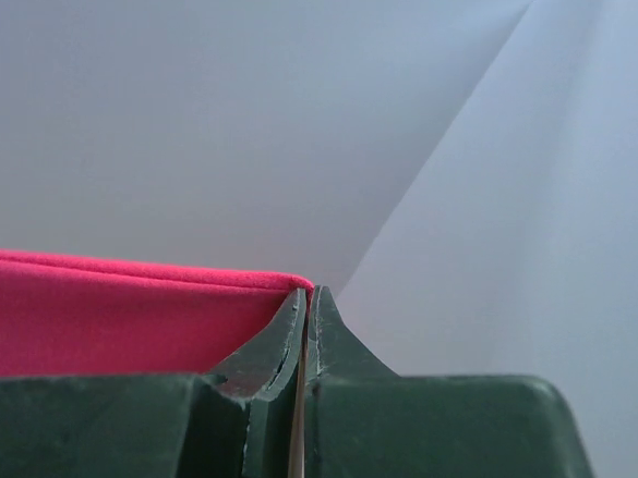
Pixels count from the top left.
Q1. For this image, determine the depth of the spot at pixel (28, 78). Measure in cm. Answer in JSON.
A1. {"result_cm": 65.9}

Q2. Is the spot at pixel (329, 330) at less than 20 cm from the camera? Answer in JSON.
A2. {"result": true}

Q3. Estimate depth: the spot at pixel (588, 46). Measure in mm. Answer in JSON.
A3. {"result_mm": 723}

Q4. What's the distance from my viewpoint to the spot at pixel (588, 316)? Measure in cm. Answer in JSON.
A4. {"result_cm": 57.7}

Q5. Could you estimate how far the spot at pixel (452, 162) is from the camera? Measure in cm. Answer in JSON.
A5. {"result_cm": 79.4}

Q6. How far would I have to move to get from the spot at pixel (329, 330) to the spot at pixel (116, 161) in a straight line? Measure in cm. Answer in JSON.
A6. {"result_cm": 73.0}

